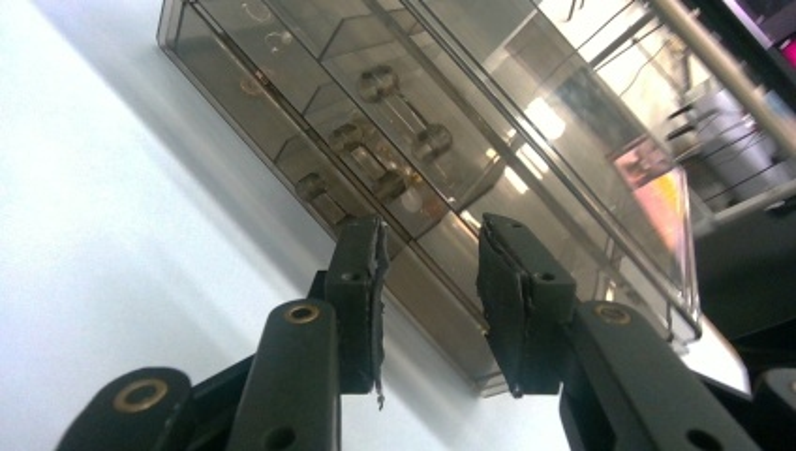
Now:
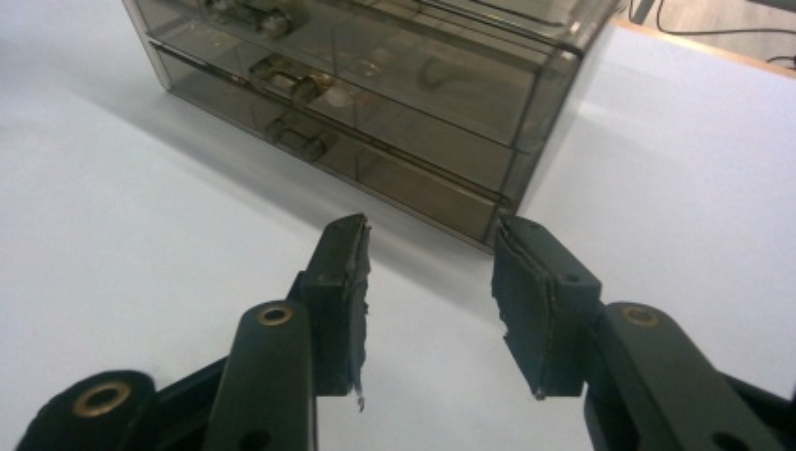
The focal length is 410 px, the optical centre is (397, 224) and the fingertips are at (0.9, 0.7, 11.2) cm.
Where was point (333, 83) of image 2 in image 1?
[413, 181]
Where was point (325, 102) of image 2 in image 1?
[400, 204]
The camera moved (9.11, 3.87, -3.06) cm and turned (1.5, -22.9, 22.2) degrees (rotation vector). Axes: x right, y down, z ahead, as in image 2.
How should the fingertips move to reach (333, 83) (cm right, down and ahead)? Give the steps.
In image 1: (413, 181)
Lens distortion: small
Without the rotation = (413, 181) rotated by (-1.5, 22.9, -22.2) degrees = (566, 151)
Parallax in x = 566 - 333 = 233 px
Pixels from centre = 566 - 397 = 169 px
Depth = (focal length * move right - pixels from centre * move ahead) / parallax = (410 * 9.11 - 169 * (-3.06)) / 233 = (3735.1 - (-517.14)) / 233 = 4252.24 / 233 = 18.2 cm
Right of the camera = (x - centre x) * depth / focal length = (333 - 397) * 18.2 / 410 = -2.8 cm
Down from the camera = (y - centre y) * depth / focal length = (83 - 224) * 18.2 / 410 = -6.3 cm
Offset = (right, down, depth) - fingertips = (-2.8, -6.3, 18.2) - (0.9, 0.7, 11.2) = (-3.7, -7.0, 7.0) cm
If I closed now, would that point be between the fingertips? no
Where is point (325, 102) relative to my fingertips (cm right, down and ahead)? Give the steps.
In image 1: (400, 204)
Lens distortion: small
Without the rotation = (400, 204) rotated by (-1.5, 22.9, -22.2) degrees = (562, 180)
Parallax in x = 562 - 325 = 237 px
Pixels from centre = 562 - 397 = 165 px
Depth = (focal length * move right - pixels from centre * move ahead) / parallax = (410 * 9.11 - 165 * (-3.06)) / 237 = (3735.1 - (-504.9)) / 237 = 4240 / 237 = 17.9 cm
Right of the camera = (x - centre x) * depth / focal length = (325 - 397) * 17.9 / 410 = -3.1 cm
Down from the camera = (y - centre y) * depth / focal length = (102 - 224) * 17.9 / 410 = -5.3 cm
Offset = (right, down, depth) - fingertips = (-3.1, -5.3, 17.9) - (0.9, 0.7, 11.2) = (-4.0, -6.0, 6.7) cm
If I closed now, would that point be between the fingertips? no
